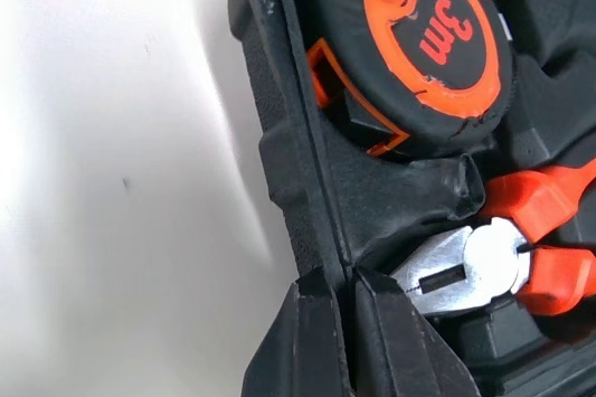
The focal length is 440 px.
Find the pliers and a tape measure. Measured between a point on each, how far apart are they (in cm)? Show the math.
Pliers: pixel (466, 266), depth ≈ 10.8 cm
Tape measure: pixel (412, 65), depth ≈ 9.8 cm
Offset in the image plane ≈ 4.8 cm
Depth offset = 10.8 − 9.8 = 1.0 cm
Total distance = √(offset in the image plane² + depth offset²) = √(4.8² + 1.0²) = 4.9 cm
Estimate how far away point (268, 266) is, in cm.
12.7
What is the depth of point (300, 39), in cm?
9.0
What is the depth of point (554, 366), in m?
0.112
